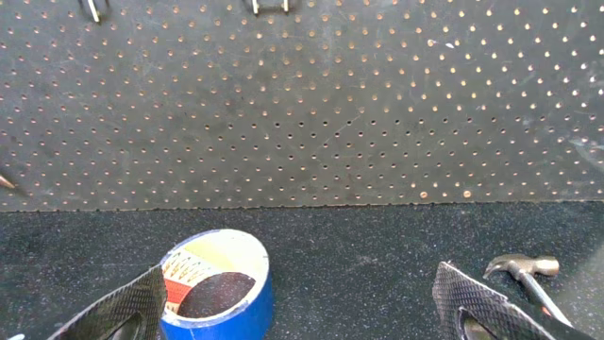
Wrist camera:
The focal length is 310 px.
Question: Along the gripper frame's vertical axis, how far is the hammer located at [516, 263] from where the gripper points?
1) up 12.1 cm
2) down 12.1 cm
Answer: 2) down 12.1 cm

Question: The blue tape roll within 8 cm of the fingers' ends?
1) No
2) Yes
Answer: 1) No

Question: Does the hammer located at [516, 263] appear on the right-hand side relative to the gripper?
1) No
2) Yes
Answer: 2) Yes

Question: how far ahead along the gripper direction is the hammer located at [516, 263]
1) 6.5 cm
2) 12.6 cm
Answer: 2) 12.6 cm

